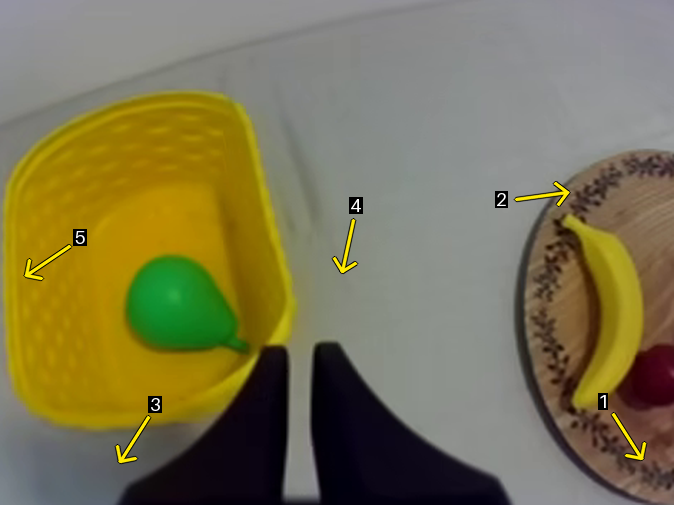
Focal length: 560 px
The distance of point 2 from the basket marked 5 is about 442 mm.
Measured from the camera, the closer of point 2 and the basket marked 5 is the basket marked 5.
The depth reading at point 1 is 372 mm.
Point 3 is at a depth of 397 mm.
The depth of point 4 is 455 mm.
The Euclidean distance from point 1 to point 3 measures 419 mm.
